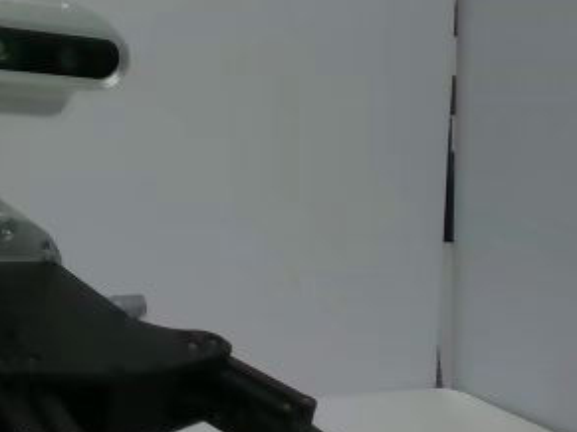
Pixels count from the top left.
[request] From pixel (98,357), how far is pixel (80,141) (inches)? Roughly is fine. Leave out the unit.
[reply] 19
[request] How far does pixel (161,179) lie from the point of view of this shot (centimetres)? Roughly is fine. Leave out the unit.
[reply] 88
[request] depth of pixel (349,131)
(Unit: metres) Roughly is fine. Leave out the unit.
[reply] 0.95
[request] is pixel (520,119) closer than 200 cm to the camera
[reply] yes
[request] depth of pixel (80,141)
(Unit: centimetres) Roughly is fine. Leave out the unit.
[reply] 85
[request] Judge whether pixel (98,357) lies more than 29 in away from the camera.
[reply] no
